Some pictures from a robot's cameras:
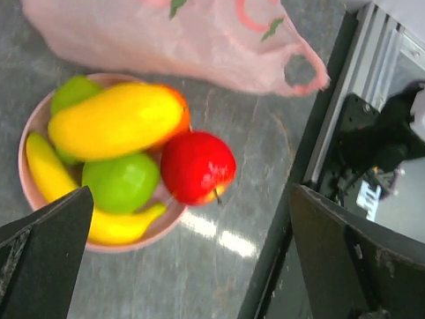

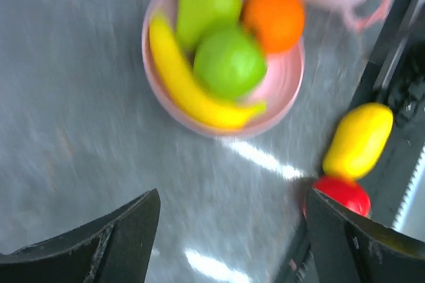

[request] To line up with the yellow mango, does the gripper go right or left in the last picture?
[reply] Right
